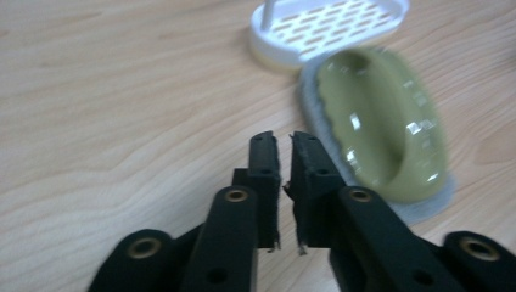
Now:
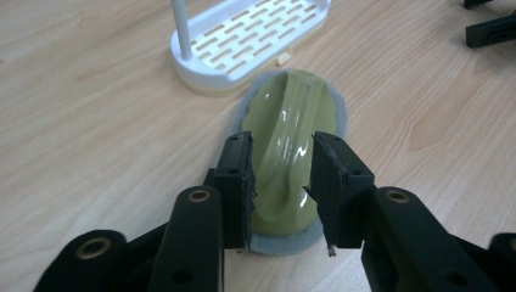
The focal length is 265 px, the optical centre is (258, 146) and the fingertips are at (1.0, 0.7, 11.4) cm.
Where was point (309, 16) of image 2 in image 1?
[381, 22]
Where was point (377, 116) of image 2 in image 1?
[443, 123]
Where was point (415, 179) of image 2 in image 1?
[481, 192]
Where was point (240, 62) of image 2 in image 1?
[310, 48]
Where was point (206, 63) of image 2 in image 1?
[279, 42]
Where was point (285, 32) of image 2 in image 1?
[356, 31]
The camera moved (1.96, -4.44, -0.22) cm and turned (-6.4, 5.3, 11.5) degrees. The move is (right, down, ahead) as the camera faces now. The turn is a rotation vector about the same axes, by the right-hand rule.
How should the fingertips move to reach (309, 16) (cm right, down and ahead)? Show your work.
Match in image 1: (381, 22)
Lens distortion: small
Without the rotation = (381, 22) rotated by (6.4, -5.3, -11.5) degrees = (329, -32)
Parallax in y = -32 - 16 = -48 px
Pixels from centre = -32 - 146 = -178 px
Depth = (focal length × move down - pixels from centre × move ahead) / parallax = (265 × (-4.44) - (-178) × (-0.22)) / (-48) = (-1176.6 - 39.16) / (-48) = -1215.76 / (-48) = 25.3 cm
Right of the camera = (x - centre x) × depth / focal length = (309 - 258) × 25.3 / 265 = 4.9 cm
Down from the camera = (y - centre y) × depth / focal length = (16 - 146) × 25.3 / 265 = -12.4 cm
From the fingertips = (right, down, depth) - fingertips = (4.9, -12.4, 25.3) - (1.0, 0.7, 11.4) = (3.9, -13.1, 13.9) cm
Between the fingers? no
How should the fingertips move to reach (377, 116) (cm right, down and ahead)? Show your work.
Match in image 1: (443, 123)
Lens distortion: small
Without the rotation = (443, 123) rotated by (6.4, -5.3, -11.5) degrees = (402, 62)
Parallax in y = 62 - 116 = -54 px
Pixels from centre = 62 - 146 = -84 px
Depth = (focal length × move down - pixels from centre × move ahead) / parallax = (265 × (-4.44) - (-84) × (-0.22)) / (-54) = (-1176.6 - 18.48) / (-54) = -1195.08 / (-54) = 22.1 cm
Right of the camera = (x - centre x) × depth / focal length = (377 - 258) × 22.1 / 265 = 9.9 cm
Down from the camera = (y - centre y) × depth / focal length = (116 - 146) × 22.1 / 265 = -2.5 cm
From the fingertips = (right, down, depth) - fingertips = (9.9, -2.5, 22.1) - (1.0, 0.7, 11.4) = (8.9, -3.2, 10.7) cm
Between the fingers? no
